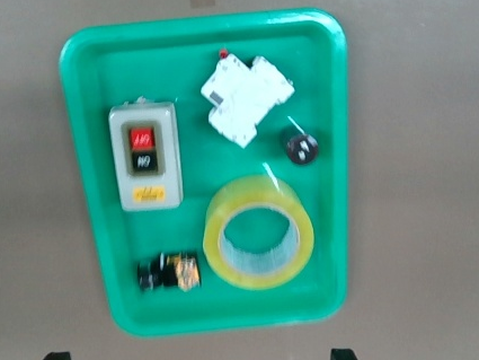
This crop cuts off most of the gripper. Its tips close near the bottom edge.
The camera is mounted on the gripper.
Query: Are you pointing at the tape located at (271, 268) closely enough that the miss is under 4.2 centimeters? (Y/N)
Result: N.
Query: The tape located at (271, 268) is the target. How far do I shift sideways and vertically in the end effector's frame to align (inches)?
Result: Right: 2.1 inches, then down: 1.7 inches.
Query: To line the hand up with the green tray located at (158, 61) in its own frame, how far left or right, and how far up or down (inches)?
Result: Left: 2.4 inches, then up: 6.6 inches.
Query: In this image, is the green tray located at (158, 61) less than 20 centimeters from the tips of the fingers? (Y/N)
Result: N.
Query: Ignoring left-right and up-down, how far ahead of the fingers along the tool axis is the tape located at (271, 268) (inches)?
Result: 11.8 inches.
